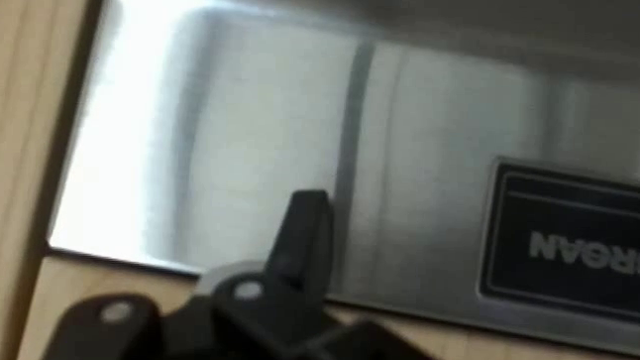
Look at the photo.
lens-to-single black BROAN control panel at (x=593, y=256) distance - 156 millimeters
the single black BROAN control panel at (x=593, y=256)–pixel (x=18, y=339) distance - 128 millimeters
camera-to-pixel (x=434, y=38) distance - 164 millimeters
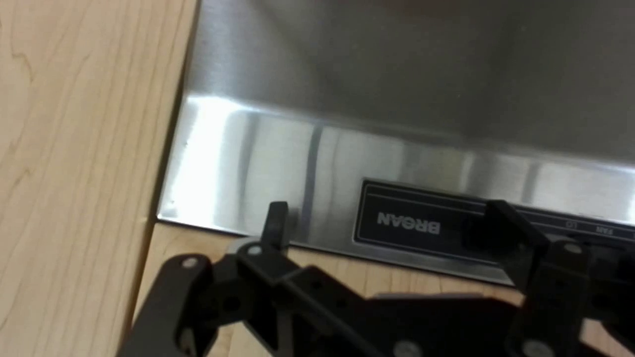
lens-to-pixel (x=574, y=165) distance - 170 millimeters
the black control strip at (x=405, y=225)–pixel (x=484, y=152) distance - 52 millimeters
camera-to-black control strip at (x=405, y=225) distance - 171 millimeters
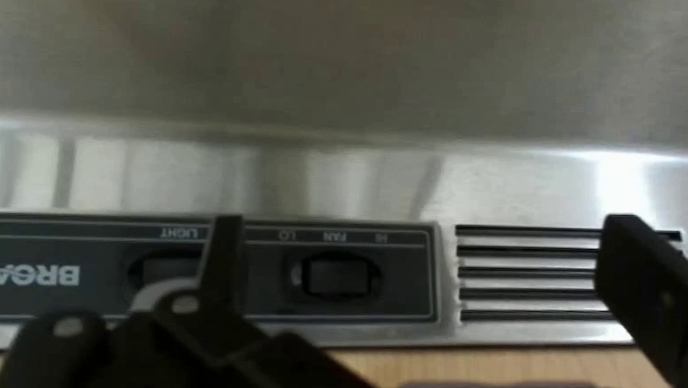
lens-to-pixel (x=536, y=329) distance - 212 millimeters
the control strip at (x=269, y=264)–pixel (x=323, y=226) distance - 20 millimeters
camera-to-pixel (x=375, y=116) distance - 198 millimeters
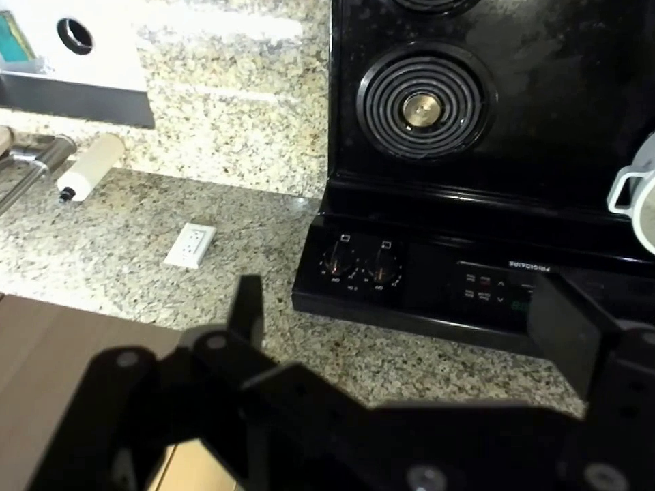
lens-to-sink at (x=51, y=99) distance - 1117 millimeters
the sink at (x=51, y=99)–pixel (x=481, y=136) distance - 937 millimeters
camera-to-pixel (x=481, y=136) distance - 888 millimeters
